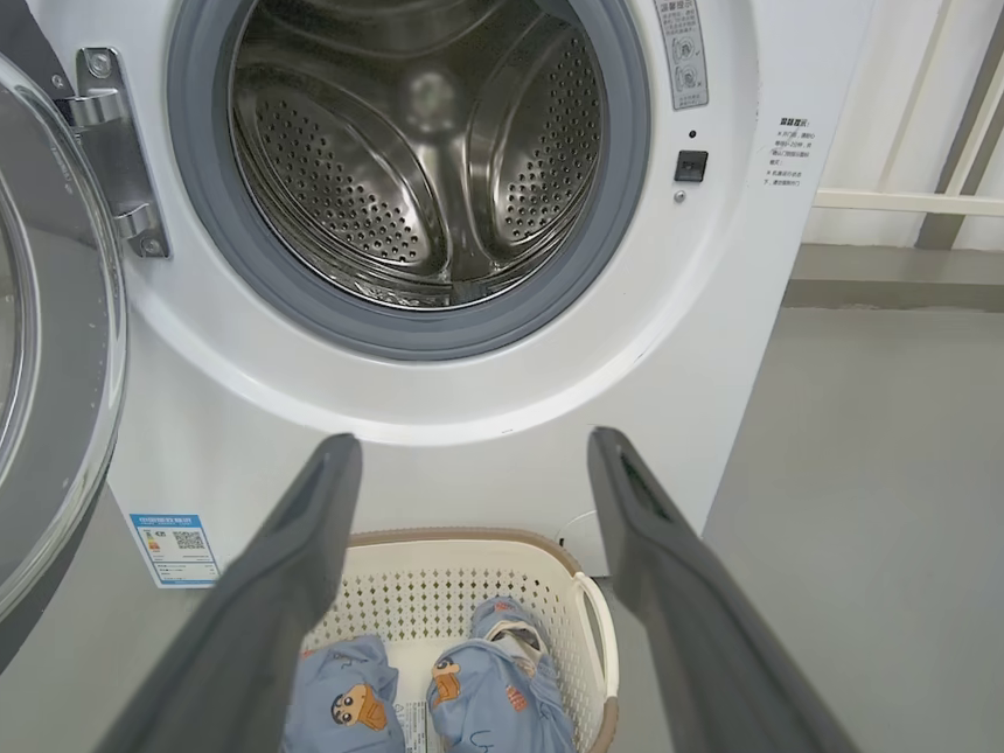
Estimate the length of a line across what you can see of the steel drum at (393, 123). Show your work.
Physical span: about 25.2 cm
Edges: (232, 123), (600, 123)
Span in the image = 600 - 232 = 368 px
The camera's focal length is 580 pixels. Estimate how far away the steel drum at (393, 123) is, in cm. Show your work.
Depth = focal length * physical span / span in the image = 580 * 25.2 / 368 = 39.7 cm
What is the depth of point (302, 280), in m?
0.44
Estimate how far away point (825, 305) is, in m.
1.28
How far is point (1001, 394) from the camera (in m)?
0.98
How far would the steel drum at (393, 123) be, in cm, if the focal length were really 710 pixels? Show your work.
Depth = focal length * physical span / span in the image = 710 * 25.2 / 368 = 48.6 cm
